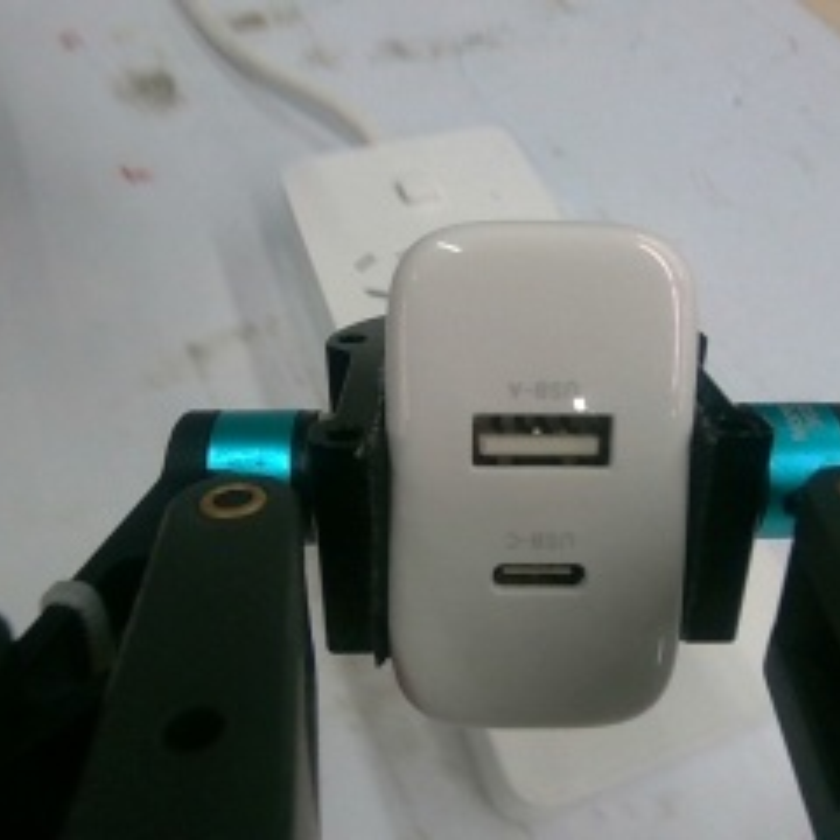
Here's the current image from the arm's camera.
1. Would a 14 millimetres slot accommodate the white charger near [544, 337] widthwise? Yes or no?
no
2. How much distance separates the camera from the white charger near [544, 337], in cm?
Roughly 8.3 centimetres from the viewpoint.
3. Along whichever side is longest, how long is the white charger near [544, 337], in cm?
I make the white charger near [544, 337] about 5.9 centimetres.
